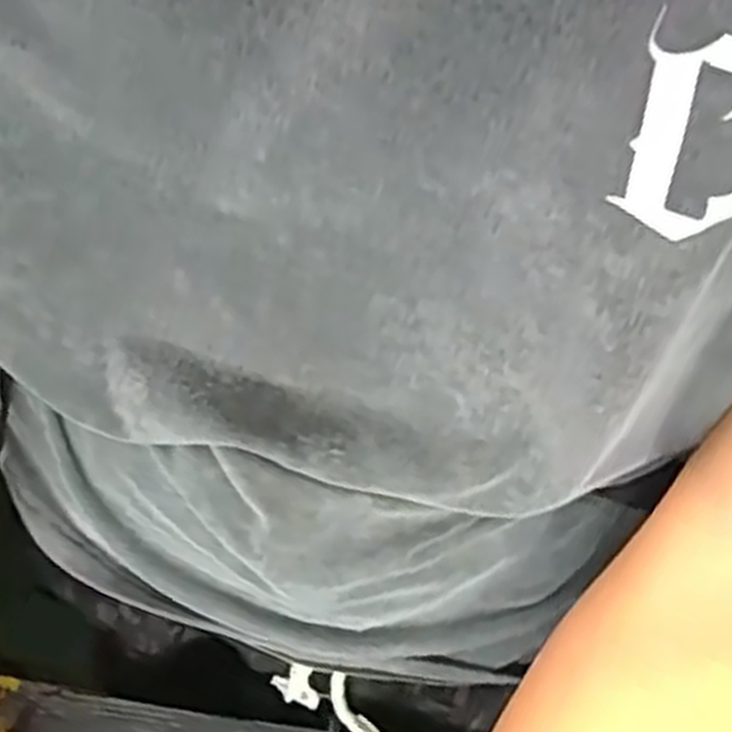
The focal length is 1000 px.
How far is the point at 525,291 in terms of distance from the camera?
280mm

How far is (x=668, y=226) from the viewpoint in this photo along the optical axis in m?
0.229

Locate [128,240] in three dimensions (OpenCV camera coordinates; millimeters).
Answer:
(-75, -38, 318)

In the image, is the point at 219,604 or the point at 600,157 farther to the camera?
the point at 219,604

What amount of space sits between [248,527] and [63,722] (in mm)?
245

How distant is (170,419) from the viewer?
337 millimetres

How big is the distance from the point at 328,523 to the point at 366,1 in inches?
7.29

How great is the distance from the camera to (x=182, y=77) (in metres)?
0.262

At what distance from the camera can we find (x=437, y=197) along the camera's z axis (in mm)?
279

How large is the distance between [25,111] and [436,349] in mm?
136

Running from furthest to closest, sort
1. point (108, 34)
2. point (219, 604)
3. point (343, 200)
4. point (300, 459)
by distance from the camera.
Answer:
point (219, 604), point (300, 459), point (343, 200), point (108, 34)

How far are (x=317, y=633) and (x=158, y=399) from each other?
143 millimetres

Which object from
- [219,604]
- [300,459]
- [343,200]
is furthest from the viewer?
[219,604]

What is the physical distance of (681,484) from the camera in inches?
12.82

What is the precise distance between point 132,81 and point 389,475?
0.462 feet

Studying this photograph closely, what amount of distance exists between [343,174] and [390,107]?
30 millimetres

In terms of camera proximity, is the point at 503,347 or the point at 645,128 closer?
the point at 645,128

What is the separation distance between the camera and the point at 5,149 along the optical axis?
0.293m

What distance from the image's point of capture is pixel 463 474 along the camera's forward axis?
1.064 feet

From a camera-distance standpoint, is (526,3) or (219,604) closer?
(526,3)

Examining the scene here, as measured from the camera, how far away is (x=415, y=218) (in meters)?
0.288

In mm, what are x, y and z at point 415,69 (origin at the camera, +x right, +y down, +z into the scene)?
(10, -65, 242)

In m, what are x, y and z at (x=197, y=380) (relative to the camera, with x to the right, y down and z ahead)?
(-0.057, 0.005, 0.339)
